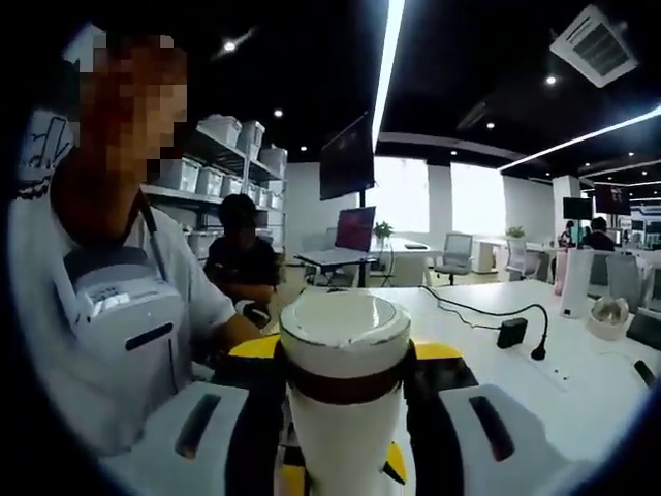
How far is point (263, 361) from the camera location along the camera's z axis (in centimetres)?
7.7

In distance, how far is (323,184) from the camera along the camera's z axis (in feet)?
4.370

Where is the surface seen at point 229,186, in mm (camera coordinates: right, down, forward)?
(-1104, -526, 1892)

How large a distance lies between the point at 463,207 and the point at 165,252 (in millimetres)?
5484

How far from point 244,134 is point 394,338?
8.595 ft

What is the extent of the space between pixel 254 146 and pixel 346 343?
8.919 ft

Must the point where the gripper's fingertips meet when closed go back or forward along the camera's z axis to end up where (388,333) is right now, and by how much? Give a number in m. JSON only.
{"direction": "back", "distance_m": 0.051}

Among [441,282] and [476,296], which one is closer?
[476,296]

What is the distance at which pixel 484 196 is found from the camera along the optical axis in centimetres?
458.2

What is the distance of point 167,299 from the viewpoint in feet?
0.875

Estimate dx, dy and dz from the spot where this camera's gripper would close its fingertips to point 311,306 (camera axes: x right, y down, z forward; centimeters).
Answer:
(-2.6, -2.4, -2.9)

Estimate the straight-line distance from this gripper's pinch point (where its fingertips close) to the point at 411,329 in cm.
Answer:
45.4

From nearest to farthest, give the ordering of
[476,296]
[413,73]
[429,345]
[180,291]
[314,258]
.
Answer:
[429,345] < [180,291] < [476,296] < [314,258] < [413,73]

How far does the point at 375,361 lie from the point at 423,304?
68.4cm

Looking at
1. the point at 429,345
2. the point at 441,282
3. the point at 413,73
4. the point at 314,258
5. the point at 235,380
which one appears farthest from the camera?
the point at 441,282

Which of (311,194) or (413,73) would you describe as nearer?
(413,73)

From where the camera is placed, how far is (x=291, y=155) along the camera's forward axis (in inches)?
187.25

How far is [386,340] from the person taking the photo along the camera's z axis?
74 millimetres

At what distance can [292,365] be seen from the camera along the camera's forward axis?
0.081 m

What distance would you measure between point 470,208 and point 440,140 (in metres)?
1.885

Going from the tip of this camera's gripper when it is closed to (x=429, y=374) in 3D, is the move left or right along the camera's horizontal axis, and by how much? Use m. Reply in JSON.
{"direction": "right", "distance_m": 0.022}

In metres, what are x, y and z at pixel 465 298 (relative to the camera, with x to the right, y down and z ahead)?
(0.461, 0.218, 0.705)

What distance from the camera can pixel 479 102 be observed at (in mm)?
2407

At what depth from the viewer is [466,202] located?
4.646m

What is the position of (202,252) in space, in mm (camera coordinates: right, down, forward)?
(-1232, 111, 1643)

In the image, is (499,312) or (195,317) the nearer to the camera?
(195,317)

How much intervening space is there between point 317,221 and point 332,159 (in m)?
3.523
